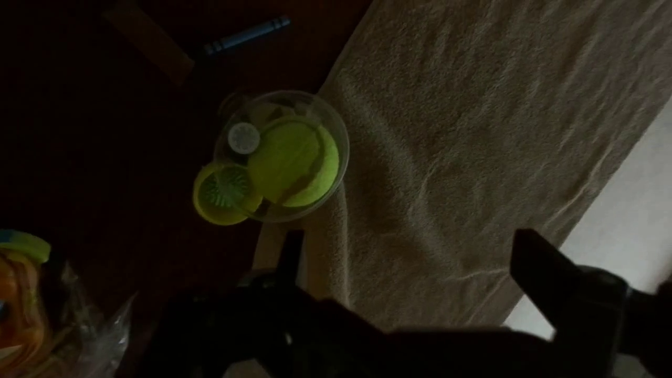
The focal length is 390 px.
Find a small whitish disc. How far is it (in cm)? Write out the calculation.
Location: (243, 138)
Endpoints: (227, 138), (260, 138)
Apparent size = 260 - 227 = 33 px
Actual size ≈ 1.9 cm
Depth = focal length · actual size / apparent size = 390 · 1.9 / 33 = 22.5 cm
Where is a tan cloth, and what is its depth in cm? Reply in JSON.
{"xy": [462, 131], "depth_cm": 46.1}
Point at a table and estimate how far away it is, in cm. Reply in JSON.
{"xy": [115, 151], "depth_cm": 31.6}
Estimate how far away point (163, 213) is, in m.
0.357
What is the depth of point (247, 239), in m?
0.408
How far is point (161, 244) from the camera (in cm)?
37.1
